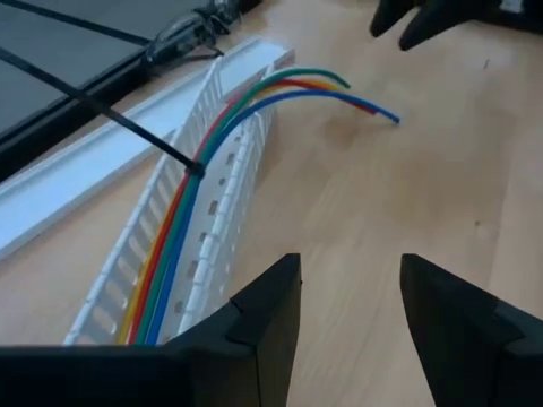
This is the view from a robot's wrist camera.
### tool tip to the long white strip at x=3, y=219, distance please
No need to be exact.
roughly 0.26 m

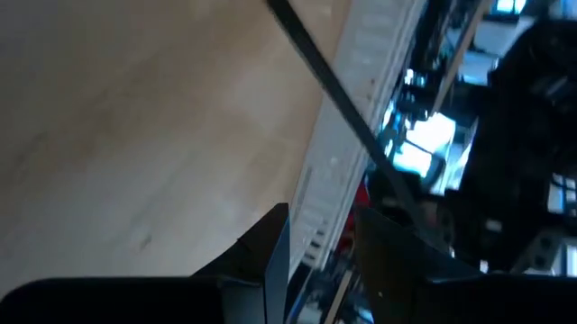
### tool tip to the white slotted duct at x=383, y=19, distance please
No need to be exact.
roughly 0.18 m

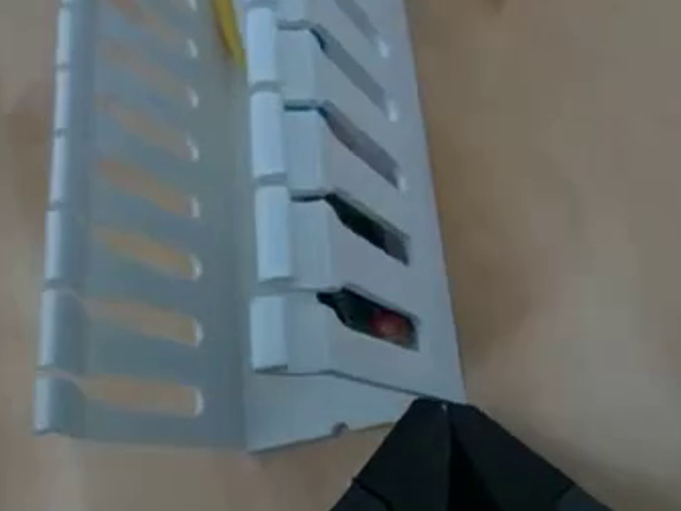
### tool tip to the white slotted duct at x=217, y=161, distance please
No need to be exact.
roughly 0.08 m

